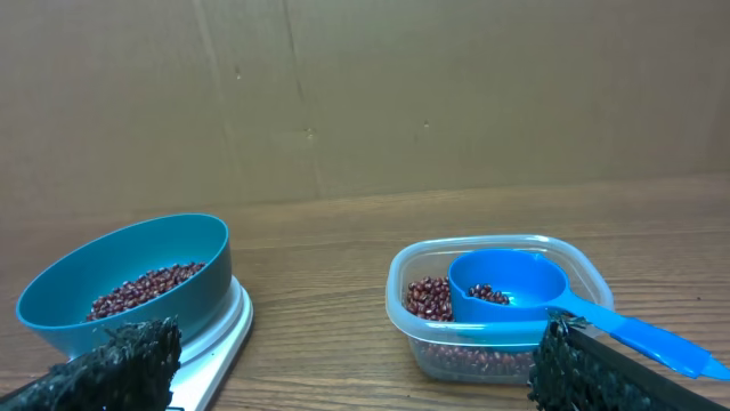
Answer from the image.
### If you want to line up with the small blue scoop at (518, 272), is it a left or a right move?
right

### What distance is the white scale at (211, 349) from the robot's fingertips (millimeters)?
about 280 millimeters

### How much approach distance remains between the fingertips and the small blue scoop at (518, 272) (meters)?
about 0.195 meters

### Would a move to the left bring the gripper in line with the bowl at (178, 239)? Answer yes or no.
yes

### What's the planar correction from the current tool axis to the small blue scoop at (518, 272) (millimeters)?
right: 134 millimeters, down: 116 millimeters

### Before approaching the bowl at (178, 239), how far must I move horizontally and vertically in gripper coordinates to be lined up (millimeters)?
left: 201 millimeters, down: 130 millimeters

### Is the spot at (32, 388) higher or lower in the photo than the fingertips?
lower

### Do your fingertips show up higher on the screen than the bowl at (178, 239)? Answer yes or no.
no

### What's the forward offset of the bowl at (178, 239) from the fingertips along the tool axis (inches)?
about 10.8 inches

